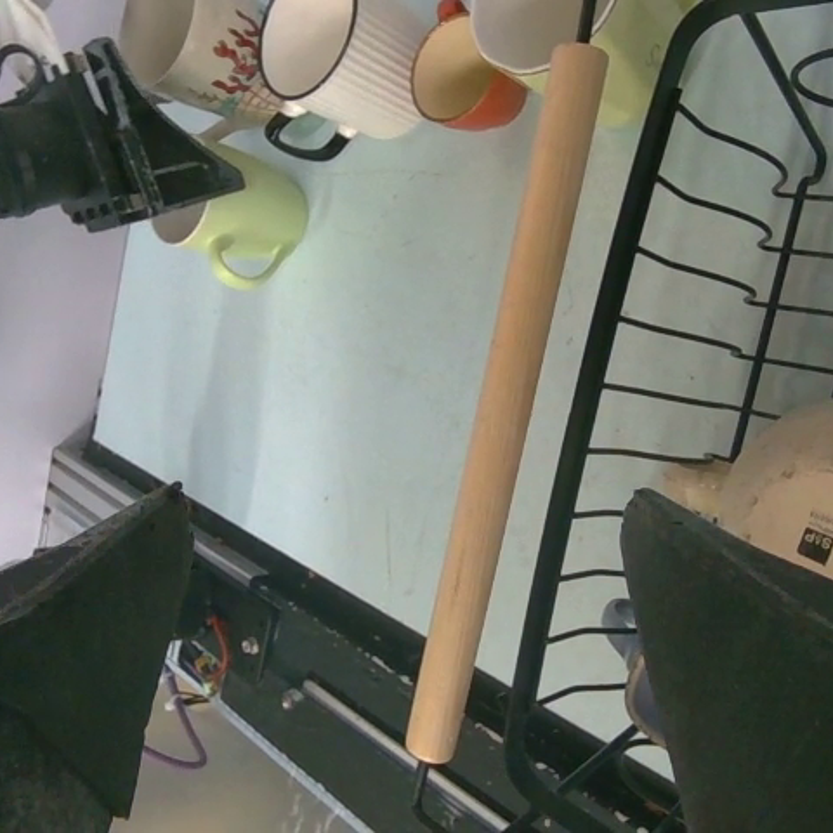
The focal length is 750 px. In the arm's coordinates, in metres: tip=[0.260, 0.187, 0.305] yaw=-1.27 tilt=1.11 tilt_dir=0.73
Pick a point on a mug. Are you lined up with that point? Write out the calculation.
Mug: pixel (250, 224)
Going straight down, the gripper lands at: (718, 482)
Error right in the image ≈ -0.341 m
Error up in the image ≈ 0.182 m
Image right, in the arm's axes = (cos(yaw), sin(yaw)) = (cos(-1.27), sin(-1.27)) = (0.296, -0.955)
Image up, in the arm's axes = (-sin(yaw), cos(yaw)) = (0.955, 0.296)
Move = error right · image right + error up · image up = -0.341 · (0.296, -0.955) + 0.182 · (0.955, 0.296) = (0.073, 0.380) m
Goal = tip + move = (0.260, 0.187) + (0.073, 0.380) = (0.333, 0.567) m
Length of the move = √(0.073² + 0.380²) = 0.387 m
Lined up (within 0.02 m)? 0.387 ≥ 0.02, so no
